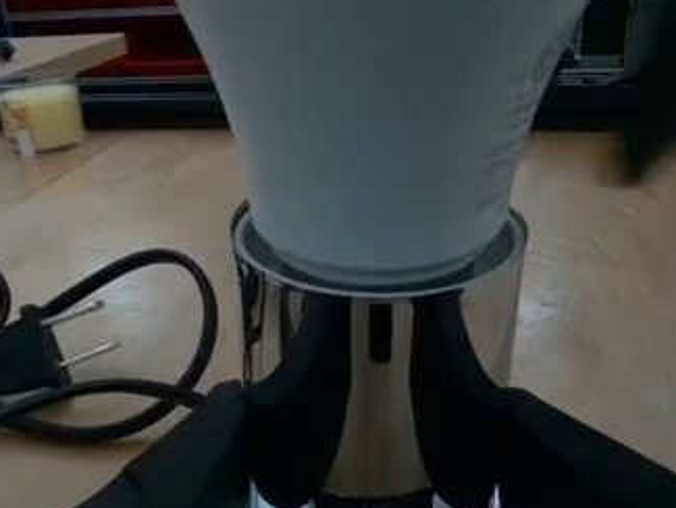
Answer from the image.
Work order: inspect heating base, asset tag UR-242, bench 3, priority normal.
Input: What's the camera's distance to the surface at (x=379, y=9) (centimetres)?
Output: 6 centimeters
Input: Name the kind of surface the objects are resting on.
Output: A light wooden-looking tabletop.
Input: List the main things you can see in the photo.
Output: A white tapered container, a shiny metal cylinder, a black cord with a two-prong plug, a pale yellow jar-like object and black gripper fingers.
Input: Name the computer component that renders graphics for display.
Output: The graphics processing unit (GPU).
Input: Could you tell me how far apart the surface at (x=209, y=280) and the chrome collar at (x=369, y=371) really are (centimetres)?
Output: 17 centimeters
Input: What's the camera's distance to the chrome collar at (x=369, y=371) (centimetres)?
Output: 8 centimeters
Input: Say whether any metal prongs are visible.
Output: Yes, two prongs.
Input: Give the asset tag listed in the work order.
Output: UR-242
